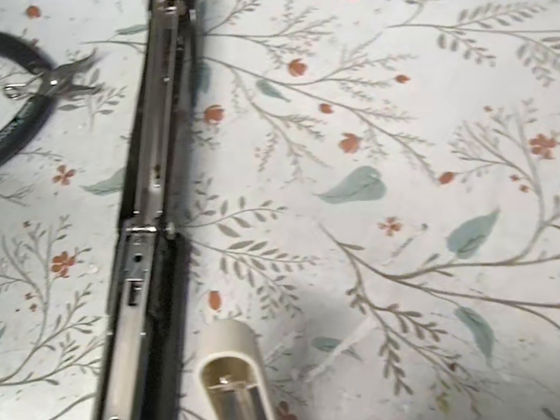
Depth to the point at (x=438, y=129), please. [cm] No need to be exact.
About 28 centimetres.
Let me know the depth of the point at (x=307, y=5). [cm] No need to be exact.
Somewhere near 32 centimetres.
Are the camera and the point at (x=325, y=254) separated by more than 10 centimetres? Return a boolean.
true
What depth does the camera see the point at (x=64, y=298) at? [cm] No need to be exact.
26 centimetres.
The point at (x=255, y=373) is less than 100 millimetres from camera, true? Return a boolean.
false
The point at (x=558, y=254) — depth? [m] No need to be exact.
That's 0.24 metres.
